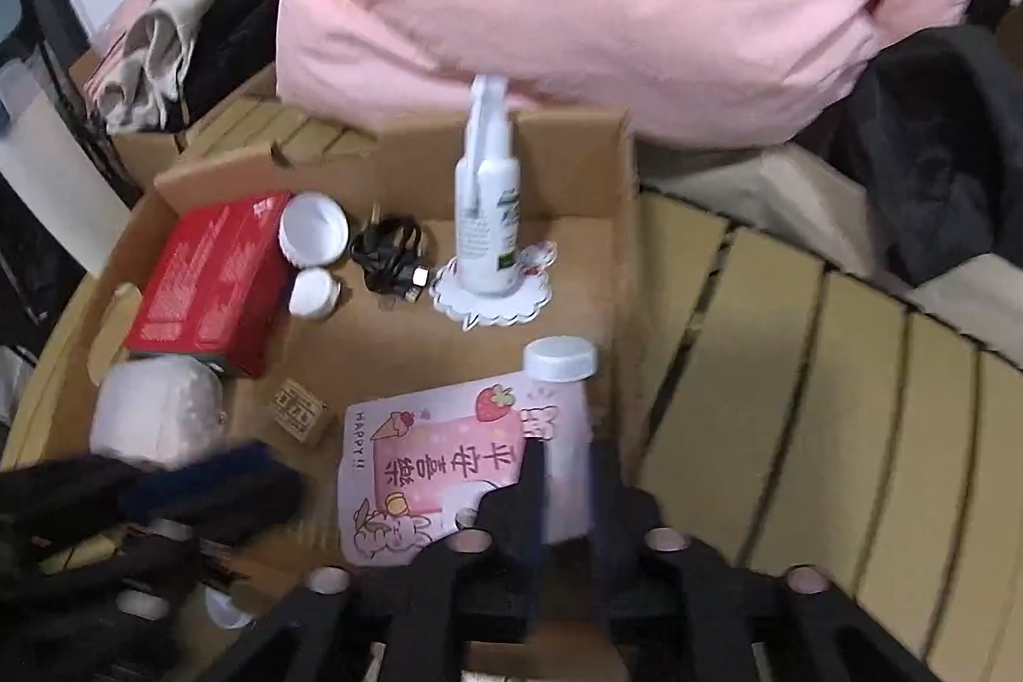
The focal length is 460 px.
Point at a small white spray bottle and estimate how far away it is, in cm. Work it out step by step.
Location: (489, 173)
Endpoints: (455, 185), (519, 185)
Apparent span = 519 - 455 = 64 px
Actual span ≈ 2.7 cm
Depth = focal length * actual span / apparent span = 460 * 2.7 / 64 = 19.4 cm
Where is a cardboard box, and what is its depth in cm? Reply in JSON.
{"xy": [368, 353], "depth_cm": 20.8}
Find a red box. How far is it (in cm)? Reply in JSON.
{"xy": [217, 285], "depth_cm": 19.0}
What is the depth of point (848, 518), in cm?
16.2
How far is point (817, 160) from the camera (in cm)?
22.9
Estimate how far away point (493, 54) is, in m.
0.19
